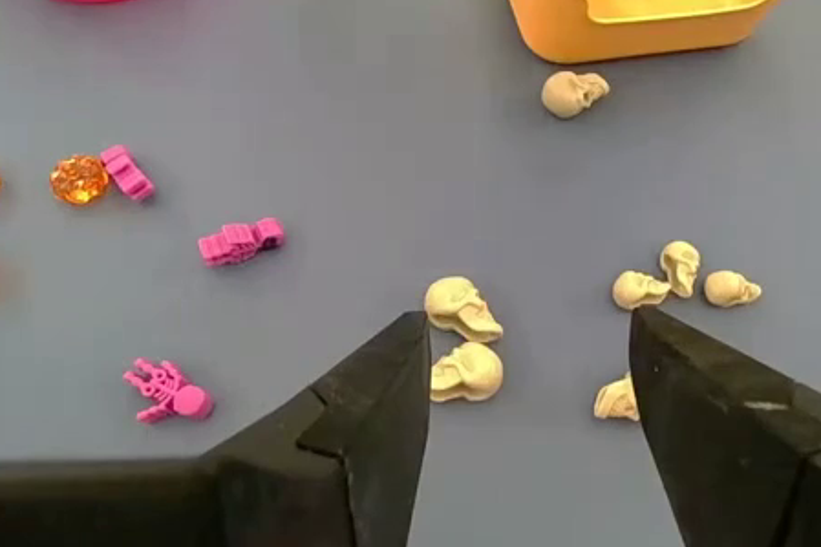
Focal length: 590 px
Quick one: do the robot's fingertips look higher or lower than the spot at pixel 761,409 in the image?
The robot's fingertips are higher in the image.
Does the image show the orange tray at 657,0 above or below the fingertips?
In the image, the orange tray at 657,0 is above the fingertips.
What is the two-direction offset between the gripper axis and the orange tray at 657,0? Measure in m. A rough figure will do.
You'd move 0.10 m right and 0.07 m up.
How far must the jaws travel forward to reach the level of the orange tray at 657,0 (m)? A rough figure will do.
0.28 m.
